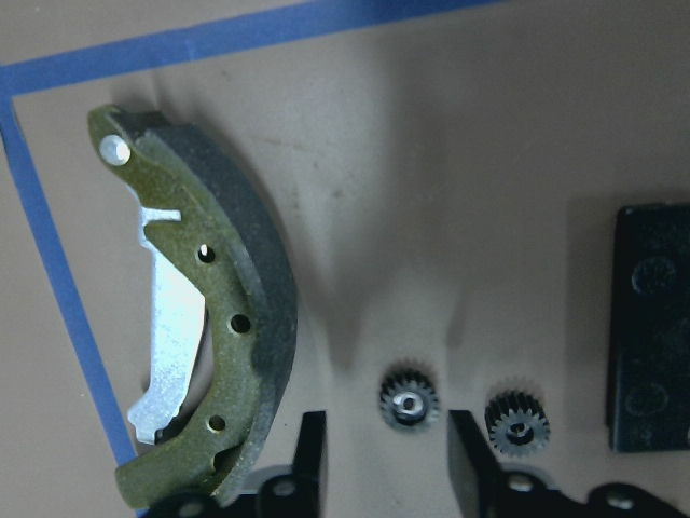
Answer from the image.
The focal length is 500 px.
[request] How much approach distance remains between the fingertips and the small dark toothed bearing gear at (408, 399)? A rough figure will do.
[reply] 3 cm
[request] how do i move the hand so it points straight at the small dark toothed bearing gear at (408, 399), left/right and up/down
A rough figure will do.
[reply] right 1 cm; up 0 cm
